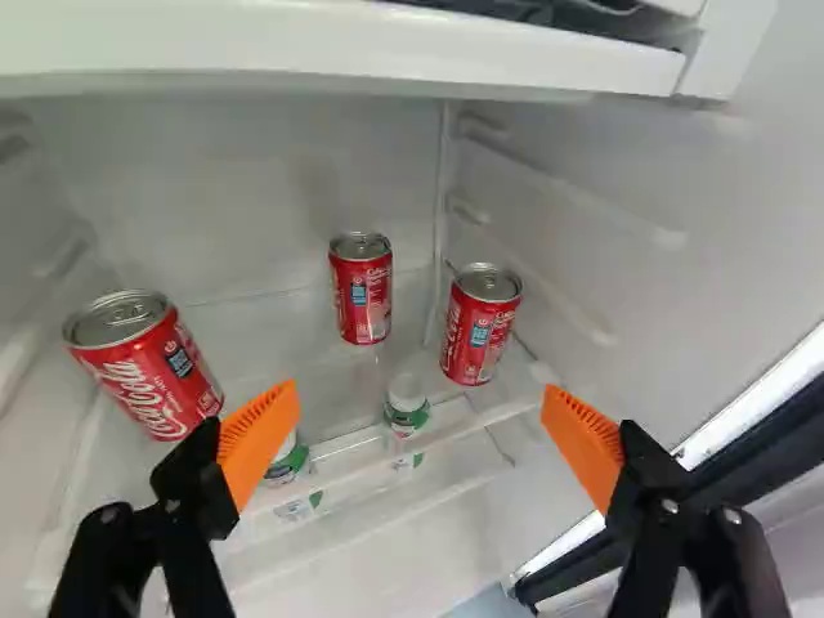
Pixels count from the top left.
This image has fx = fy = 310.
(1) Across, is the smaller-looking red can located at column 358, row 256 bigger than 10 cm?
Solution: no
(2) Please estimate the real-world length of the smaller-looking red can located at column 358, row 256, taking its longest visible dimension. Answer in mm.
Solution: around 109 mm
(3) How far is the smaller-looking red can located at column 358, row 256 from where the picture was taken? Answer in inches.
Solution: around 10.3 in
